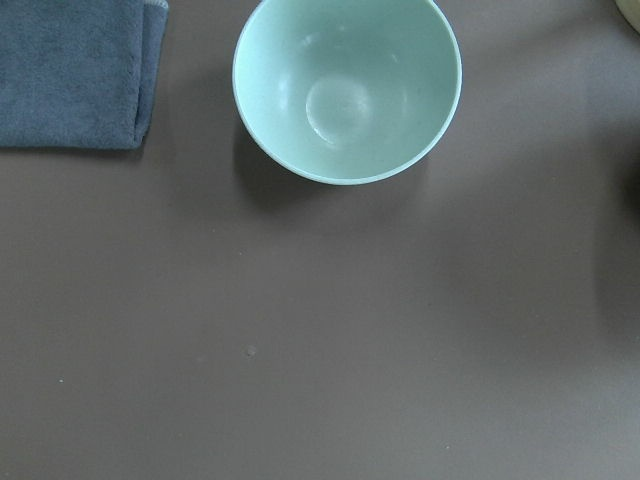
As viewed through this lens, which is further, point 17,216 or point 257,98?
point 17,216

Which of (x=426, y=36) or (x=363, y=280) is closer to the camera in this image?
(x=426, y=36)

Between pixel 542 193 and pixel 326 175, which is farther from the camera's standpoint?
pixel 542 193

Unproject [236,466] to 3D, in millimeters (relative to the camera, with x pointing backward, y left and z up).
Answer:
(-306, 56, -151)

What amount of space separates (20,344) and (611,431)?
0.402 meters

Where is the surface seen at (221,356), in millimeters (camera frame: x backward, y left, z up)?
(-313, 68, -80)

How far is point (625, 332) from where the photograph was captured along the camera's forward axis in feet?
1.014

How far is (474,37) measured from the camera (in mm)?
332

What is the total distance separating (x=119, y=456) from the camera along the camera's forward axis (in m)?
0.308

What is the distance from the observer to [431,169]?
0.323 m

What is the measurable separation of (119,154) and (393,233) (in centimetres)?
20.2

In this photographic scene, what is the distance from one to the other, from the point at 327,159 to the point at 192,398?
184mm

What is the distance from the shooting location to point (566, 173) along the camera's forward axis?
320 millimetres

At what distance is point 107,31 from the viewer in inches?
12.97

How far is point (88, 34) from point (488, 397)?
0.375m

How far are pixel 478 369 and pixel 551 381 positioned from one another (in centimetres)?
4.9

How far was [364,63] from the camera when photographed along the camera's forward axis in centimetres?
31.9

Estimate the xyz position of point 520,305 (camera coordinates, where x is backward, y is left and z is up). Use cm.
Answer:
(-31.2, -13.5, -4.5)

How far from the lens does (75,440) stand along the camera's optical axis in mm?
310

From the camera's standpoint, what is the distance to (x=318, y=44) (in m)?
0.314

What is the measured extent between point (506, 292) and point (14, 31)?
0.394m
